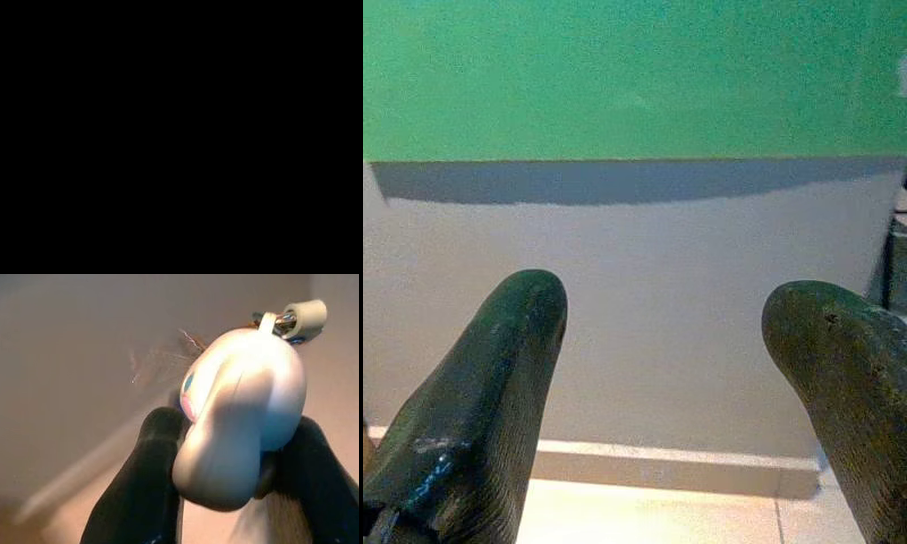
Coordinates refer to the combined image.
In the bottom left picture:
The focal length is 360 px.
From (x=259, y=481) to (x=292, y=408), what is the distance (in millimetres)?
17

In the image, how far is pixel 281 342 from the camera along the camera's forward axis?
0.252 feet

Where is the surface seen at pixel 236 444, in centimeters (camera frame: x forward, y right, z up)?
(6.8, 1.1, -0.6)

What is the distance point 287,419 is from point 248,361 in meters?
0.01

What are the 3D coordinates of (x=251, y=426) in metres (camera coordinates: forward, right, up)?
(0.069, 0.014, -0.003)

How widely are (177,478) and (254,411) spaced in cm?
1.9

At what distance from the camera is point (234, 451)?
2.66 inches

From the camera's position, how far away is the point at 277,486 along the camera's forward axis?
79 millimetres

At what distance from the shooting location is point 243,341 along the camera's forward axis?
7.6 centimetres

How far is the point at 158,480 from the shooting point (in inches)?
2.66

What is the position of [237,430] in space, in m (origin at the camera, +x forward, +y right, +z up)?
(0.068, 0.011, -0.004)

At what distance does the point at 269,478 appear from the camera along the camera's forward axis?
0.258 feet

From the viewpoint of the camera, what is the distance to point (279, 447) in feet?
0.25

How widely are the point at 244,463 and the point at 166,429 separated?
0.073 ft

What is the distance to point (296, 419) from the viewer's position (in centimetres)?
7.4

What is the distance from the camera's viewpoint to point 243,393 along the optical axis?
0.07 metres
